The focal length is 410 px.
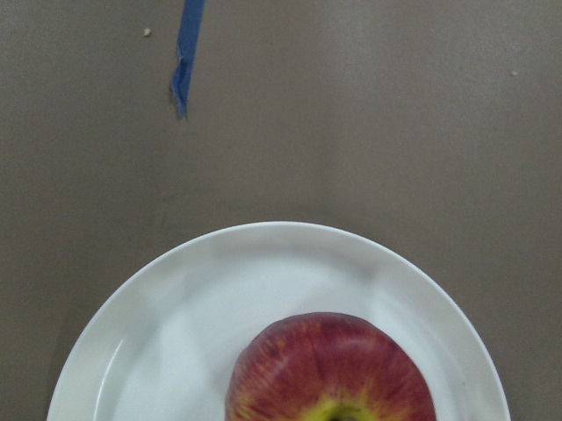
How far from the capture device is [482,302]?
0.188m

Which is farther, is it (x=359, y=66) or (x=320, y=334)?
(x=359, y=66)

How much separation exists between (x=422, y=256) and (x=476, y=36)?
0.114m

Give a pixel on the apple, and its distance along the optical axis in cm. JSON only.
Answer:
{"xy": [330, 373], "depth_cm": 12.6}

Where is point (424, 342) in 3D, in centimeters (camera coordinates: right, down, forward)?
(6.2, 5.6, 17.6)

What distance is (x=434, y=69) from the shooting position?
0.659 ft

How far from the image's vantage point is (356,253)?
0.174 m

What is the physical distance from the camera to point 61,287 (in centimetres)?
18.5

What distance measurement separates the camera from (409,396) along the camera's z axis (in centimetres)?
12.9

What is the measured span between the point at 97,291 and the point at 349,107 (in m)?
0.146

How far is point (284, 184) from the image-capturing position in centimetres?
19.3

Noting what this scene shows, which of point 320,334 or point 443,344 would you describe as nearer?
point 320,334

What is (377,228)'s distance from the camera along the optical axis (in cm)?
19.1

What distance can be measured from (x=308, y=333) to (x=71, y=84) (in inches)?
6.37

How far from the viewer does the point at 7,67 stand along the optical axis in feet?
0.645

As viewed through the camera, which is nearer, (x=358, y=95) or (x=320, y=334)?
(x=320, y=334)

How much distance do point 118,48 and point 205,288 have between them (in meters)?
0.124

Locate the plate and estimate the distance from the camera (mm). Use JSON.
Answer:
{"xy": [176, 324], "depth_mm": 176}

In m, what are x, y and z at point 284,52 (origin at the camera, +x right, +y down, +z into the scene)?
(0.002, -0.079, 0.200)
